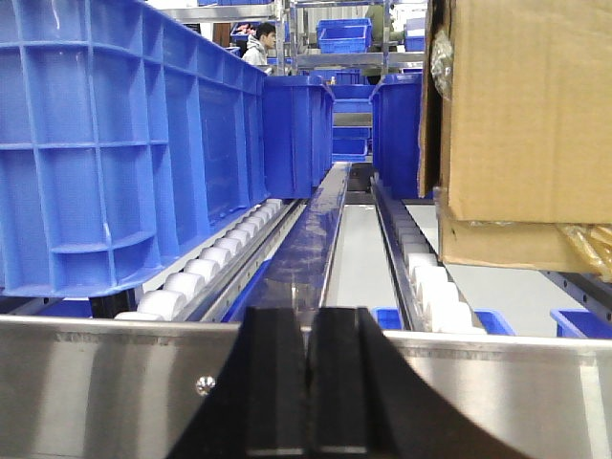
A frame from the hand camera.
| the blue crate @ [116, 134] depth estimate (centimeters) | 26 |
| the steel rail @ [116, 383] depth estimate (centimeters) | 21 |
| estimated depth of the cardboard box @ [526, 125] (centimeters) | 31 |
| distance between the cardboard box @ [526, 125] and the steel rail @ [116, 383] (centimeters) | 28 |
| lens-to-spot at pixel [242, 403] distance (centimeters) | 8 |
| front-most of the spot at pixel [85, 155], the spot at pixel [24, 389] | spot at pixel [24, 389] |
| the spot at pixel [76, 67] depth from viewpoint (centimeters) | 24 |
